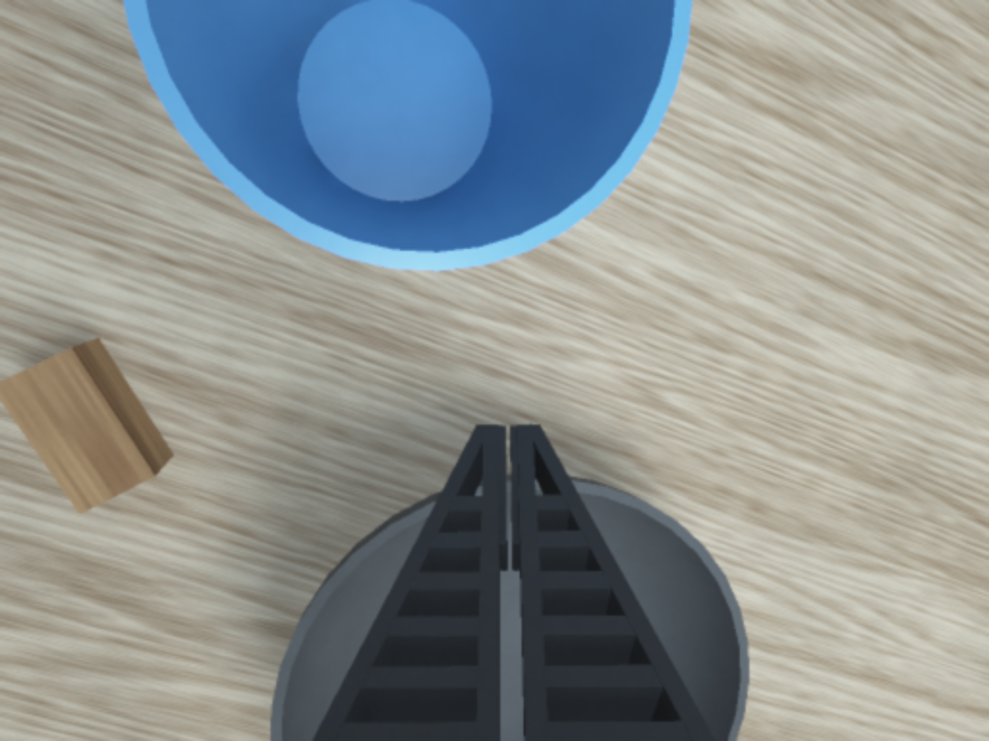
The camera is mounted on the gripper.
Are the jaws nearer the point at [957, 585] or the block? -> the block
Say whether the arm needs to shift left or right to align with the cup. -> left
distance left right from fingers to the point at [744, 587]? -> 9.1 centimeters right
